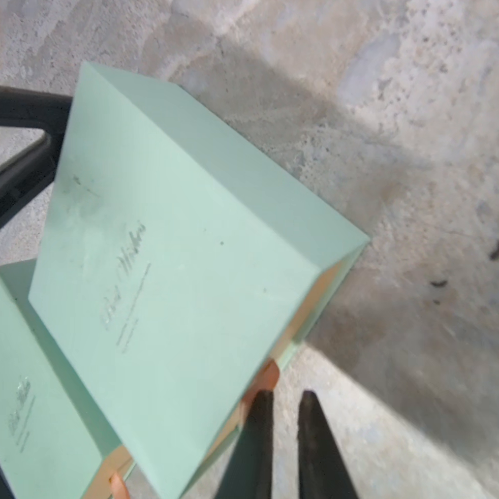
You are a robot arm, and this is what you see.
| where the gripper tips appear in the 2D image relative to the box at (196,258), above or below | below |
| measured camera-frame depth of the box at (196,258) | 8.7 centimetres |
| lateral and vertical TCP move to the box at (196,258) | 2.4 centimetres to the left and 4.0 centimetres up |
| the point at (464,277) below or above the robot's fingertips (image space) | above |
